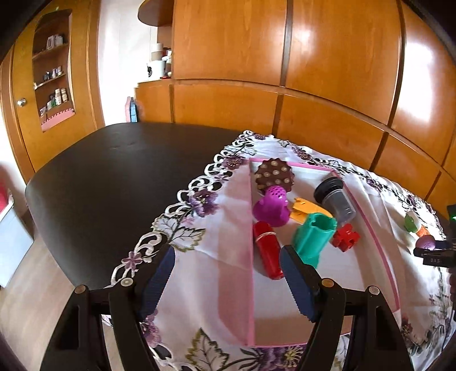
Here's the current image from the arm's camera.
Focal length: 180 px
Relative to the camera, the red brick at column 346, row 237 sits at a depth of 20.1 cm.
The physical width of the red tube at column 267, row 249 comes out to 2.4 cm.
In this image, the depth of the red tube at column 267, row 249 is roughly 18.2 cm.
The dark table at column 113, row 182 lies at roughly 30.7 cm from the camera.
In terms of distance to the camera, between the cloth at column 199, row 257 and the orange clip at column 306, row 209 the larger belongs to the orange clip.
